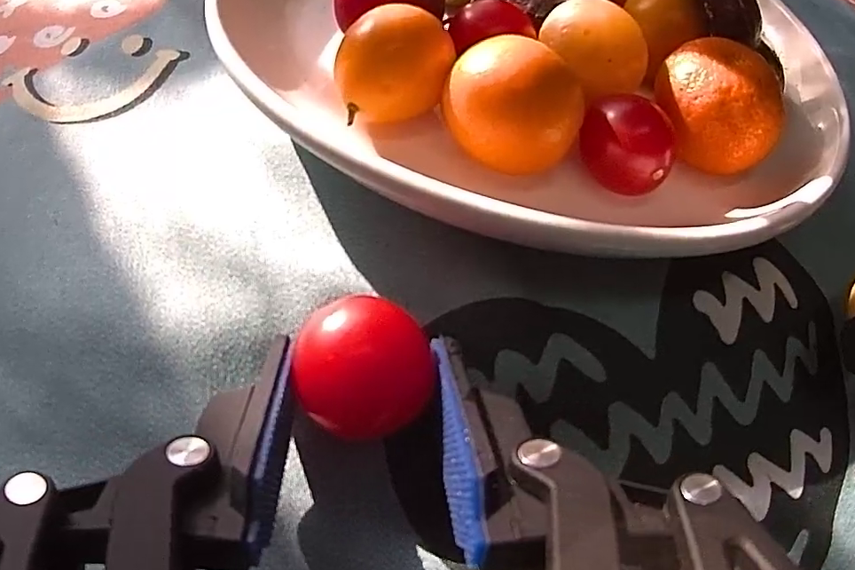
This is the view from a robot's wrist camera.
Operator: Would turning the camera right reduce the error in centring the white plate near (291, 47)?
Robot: no
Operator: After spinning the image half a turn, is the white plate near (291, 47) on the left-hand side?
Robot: no
